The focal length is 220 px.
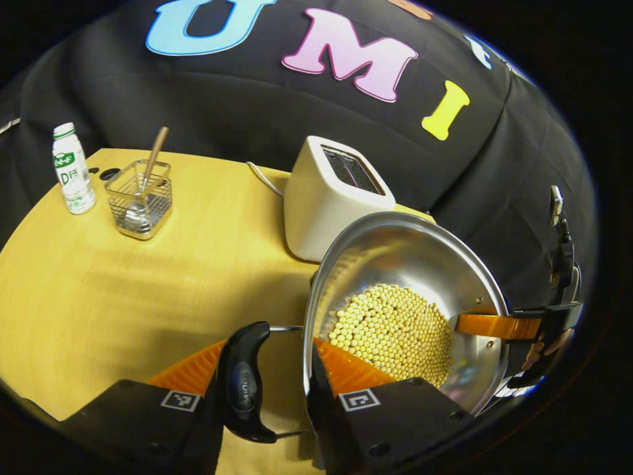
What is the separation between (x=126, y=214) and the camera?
236 millimetres

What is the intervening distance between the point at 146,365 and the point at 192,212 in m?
0.308

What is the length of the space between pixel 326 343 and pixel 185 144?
2.314ft

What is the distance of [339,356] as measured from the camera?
108 millimetres

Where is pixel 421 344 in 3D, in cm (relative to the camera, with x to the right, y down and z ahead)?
(12.6, 13.2, 20.1)

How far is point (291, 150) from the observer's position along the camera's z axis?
65.3 cm

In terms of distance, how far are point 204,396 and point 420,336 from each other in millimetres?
229

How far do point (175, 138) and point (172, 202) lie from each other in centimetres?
34.4

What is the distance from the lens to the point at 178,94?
0.399m

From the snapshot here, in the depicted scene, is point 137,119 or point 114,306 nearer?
point 114,306

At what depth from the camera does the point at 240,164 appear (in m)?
0.538

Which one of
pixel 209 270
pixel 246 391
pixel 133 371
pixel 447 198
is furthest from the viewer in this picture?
pixel 447 198

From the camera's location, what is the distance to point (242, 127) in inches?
21.82

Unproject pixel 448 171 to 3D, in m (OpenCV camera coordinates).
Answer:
(0.605, -0.327, 0.812)

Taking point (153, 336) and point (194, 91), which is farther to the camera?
point (194, 91)

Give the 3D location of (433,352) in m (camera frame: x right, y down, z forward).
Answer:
(0.146, 0.147, 0.198)

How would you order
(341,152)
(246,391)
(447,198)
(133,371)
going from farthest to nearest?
(447,198) → (341,152) → (133,371) → (246,391)

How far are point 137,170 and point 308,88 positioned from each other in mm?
505

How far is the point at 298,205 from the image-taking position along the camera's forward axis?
0.362m

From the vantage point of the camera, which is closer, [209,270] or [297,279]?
[209,270]

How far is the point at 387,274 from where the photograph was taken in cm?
24.6

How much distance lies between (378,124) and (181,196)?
623 mm

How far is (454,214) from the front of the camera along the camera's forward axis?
0.962 metres
